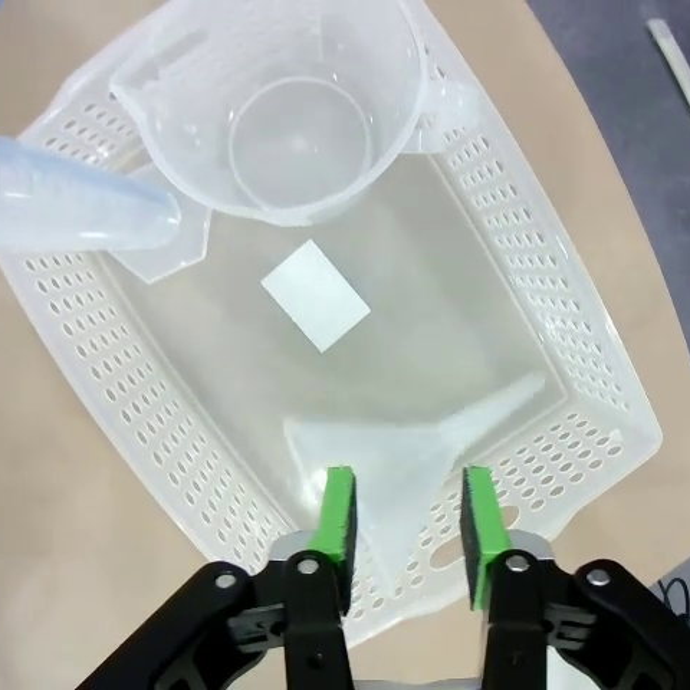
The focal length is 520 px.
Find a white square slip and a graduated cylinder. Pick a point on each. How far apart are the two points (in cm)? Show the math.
White square slip: at (318, 293), depth ≈ 27.2 cm
Graduated cylinder: at (36, 203), depth ≈ 11.2 cm
Offset in the image plane ≈ 5.5 cm
Depth offset = 27.2 - 11.2 = 16.0 cm
Distance = sqrt(offset in the image plane^2 + depth offset^2) = sqrt(5.5^2 + 16.0^2) = 16.9 cm
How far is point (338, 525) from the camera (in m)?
0.124
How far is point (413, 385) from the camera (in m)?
0.289
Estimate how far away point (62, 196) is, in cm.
12.5
